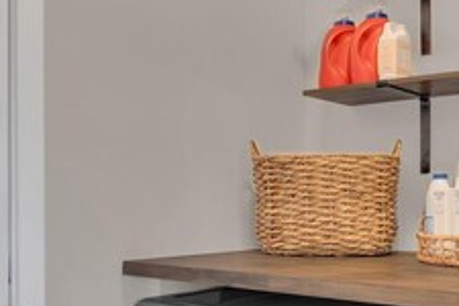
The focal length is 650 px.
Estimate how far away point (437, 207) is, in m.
1.682
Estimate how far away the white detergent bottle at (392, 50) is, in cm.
192.9
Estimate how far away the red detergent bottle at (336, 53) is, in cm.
203.3
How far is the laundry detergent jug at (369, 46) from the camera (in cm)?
197.3
